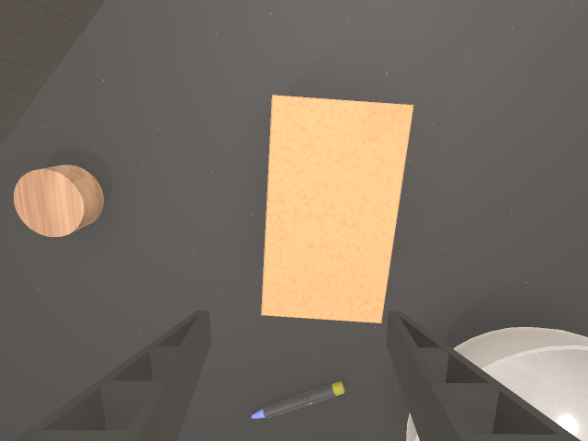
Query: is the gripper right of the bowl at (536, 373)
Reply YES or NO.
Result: NO.
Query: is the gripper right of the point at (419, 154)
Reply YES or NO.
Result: NO.
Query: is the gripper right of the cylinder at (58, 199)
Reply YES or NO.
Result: YES.
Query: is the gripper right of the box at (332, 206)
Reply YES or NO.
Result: NO.
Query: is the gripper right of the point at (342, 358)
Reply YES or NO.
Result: NO.
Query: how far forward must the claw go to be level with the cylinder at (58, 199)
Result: 156 mm.
